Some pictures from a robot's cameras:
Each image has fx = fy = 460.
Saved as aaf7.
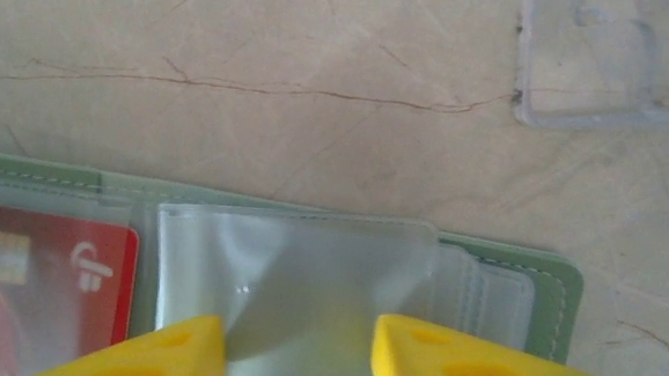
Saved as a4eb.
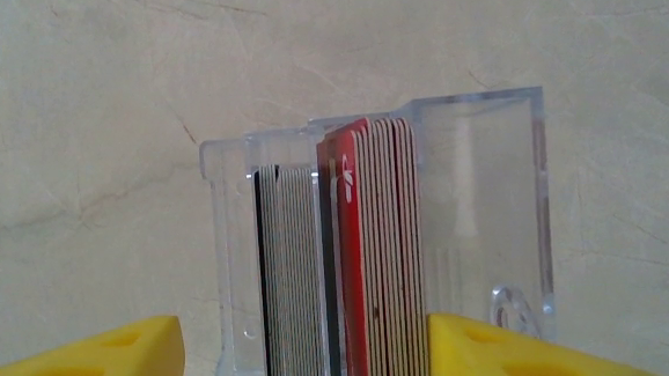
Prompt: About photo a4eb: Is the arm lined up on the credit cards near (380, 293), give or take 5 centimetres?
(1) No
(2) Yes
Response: 2

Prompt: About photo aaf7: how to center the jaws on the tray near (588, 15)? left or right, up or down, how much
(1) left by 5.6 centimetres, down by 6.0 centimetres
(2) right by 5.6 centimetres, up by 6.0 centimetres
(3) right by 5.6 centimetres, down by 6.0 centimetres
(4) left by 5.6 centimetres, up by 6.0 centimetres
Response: 2

